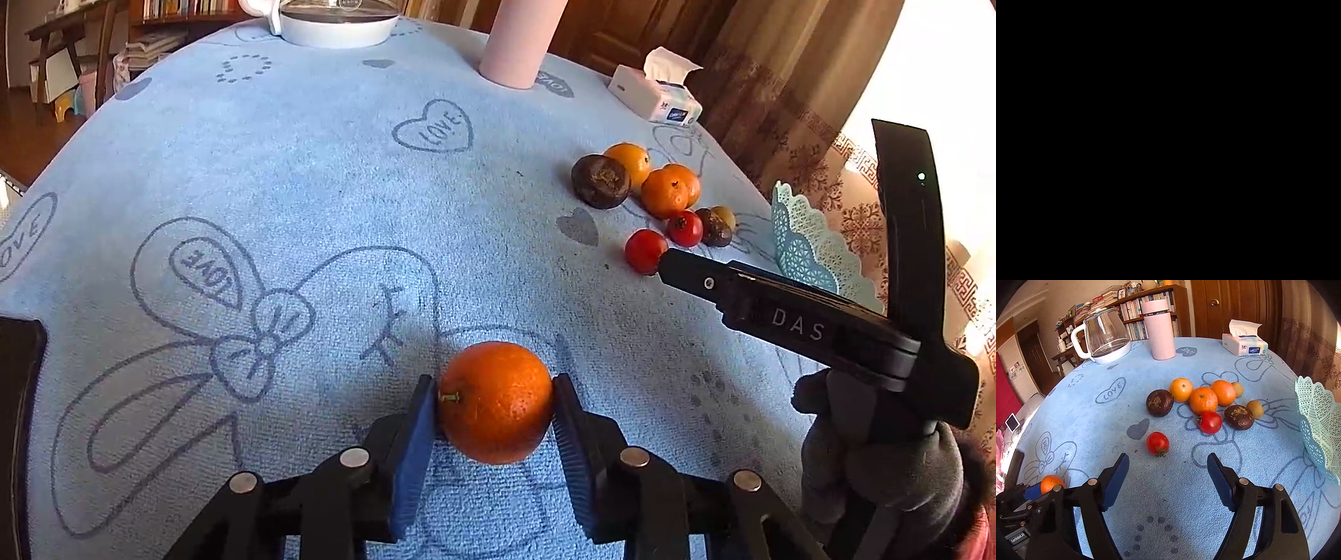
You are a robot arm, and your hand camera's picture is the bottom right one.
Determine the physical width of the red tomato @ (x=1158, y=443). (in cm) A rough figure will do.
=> 3 centimetres
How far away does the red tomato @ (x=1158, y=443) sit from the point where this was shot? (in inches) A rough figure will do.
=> 6 inches
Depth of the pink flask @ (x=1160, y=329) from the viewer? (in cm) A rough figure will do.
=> 26 centimetres
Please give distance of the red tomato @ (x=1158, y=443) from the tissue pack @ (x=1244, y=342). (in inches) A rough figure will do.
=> 14 inches
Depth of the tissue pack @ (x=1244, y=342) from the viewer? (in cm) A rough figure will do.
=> 27 centimetres
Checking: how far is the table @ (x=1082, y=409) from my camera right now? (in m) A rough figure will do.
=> 0.23 metres
